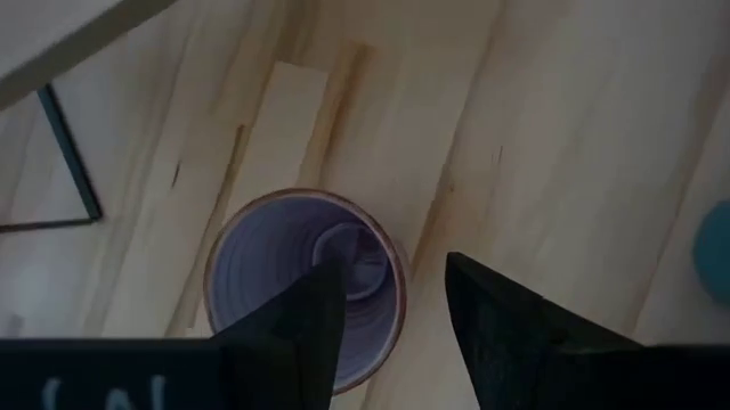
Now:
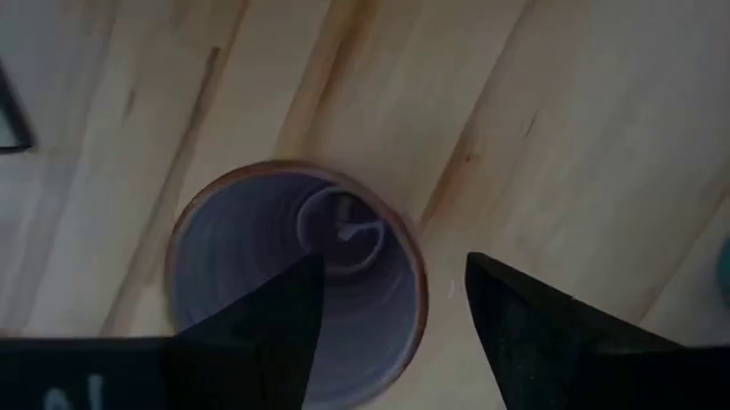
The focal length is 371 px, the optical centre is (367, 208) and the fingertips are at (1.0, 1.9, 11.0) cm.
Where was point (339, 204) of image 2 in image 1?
[348, 239]
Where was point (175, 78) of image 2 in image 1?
[211, 151]
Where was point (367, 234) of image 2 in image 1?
[372, 264]
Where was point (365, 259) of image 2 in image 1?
[369, 288]
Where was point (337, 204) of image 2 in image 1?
[346, 239]
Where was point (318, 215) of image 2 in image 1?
[331, 248]
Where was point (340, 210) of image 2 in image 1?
[349, 244]
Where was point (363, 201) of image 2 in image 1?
[365, 231]
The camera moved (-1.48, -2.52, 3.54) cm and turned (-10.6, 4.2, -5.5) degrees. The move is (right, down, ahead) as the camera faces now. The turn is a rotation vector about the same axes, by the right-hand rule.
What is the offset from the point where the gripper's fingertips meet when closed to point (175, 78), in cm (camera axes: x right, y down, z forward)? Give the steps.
Same point in image 1: (211, 151)
Lens distortion: small, but the parallax is too slight for a reliable depth
Estimated depth ≈ 21.0 cm
Right of the camera ≈ -11.0 cm
Down from the camera ≈ -7.5 cm
Offset = (right, down, depth) − fingertips = (-11.0, -7.5, 21.0) − (1.0, 1.9, 11.0) = (-12.0, -9.4, 10.0) cm
Between the fingers? no
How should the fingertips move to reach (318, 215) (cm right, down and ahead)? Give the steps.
Same point in image 1: (331, 248)
Lens distortion: small
Without the rotation = (331, 248) rotated by (10.6, -4.2, 5.5) degrees = (303, 174)
Disparity in y = 174 − 215 = -41 px
Pixels from centre = 174 − 208 = -34 px
Depth = (focal length × move down − pixels from centre × move ahead) ÷ disparity = (371 × (-2.52) − (-34) × 3.54) ÷ (-41) = (-934.92 − (-120.36)) ÷ (-41) = -814.56 ÷ (-41) = 19.9 cm
Right of the camera = (x − centre x) × depth ÷ focal length = (318 − 367) × 19.9 ÷ 371 = -2.6 cm
Down from the camera = (y − centre y) × depth ÷ focal length = (215 − 208) × 19.9 ÷ 371 = 0.4 cm
Offset = (right, down, depth) − fingertips = (-2.6, 0.4, 19.9) − (1.0, 1.9, 11.0) = (-3.6, -1.5, 8.9) cm
Between the fingers? no
